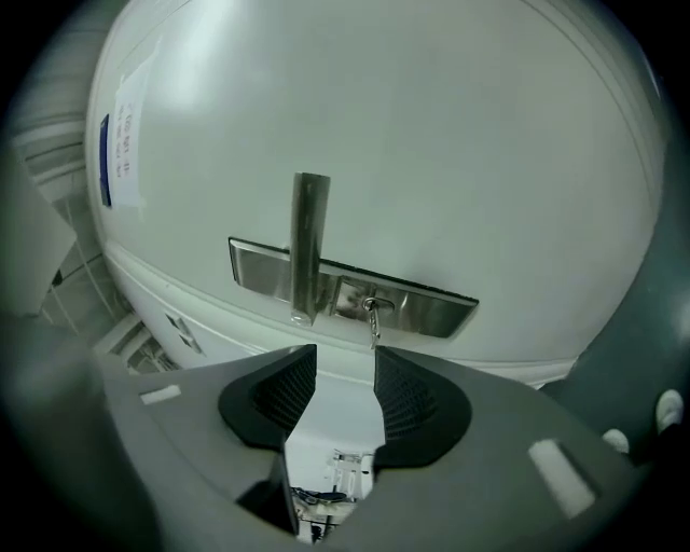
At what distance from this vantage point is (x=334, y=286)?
18.0 cm

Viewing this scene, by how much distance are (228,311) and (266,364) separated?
25.5 cm

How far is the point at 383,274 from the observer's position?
0.551 ft

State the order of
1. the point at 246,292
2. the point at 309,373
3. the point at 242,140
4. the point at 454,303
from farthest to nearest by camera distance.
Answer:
the point at 246,292 > the point at 454,303 > the point at 242,140 > the point at 309,373

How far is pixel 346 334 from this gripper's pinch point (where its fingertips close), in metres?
0.122

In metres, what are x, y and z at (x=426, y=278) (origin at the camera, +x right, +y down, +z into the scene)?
(0.086, 0.007, 0.162)

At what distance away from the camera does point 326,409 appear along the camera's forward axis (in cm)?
41.4

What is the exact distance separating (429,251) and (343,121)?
0.135m

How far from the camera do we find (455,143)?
0.094m

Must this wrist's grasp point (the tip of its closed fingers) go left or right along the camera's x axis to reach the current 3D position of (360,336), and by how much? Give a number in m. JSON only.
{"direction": "right", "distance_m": 0.029}

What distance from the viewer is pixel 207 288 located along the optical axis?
0.226 meters

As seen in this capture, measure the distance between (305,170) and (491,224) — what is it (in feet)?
0.578

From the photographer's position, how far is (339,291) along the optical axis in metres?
0.184

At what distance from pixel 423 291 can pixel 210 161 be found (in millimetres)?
278

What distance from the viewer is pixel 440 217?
12.6 centimetres

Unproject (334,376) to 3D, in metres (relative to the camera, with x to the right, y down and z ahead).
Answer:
(-0.019, 0.193, 0.268)

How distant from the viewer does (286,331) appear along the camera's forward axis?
0.243 metres

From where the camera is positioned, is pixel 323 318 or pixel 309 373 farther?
pixel 323 318

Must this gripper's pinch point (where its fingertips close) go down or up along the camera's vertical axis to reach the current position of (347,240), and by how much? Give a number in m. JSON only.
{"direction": "up", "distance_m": 0.082}

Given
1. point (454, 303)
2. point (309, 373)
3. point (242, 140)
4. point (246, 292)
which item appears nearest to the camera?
point (309, 373)

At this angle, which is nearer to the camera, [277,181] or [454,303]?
[277,181]

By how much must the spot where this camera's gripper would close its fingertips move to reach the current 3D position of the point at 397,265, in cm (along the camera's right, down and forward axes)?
(5.9, -5.9, 5.2)

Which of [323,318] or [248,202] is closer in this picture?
[248,202]

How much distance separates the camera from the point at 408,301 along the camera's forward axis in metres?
0.181

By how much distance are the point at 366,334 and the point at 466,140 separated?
0.791ft

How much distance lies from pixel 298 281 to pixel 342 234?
0.061 metres

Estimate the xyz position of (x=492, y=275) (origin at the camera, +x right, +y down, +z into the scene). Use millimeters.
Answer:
(165, 4, 145)
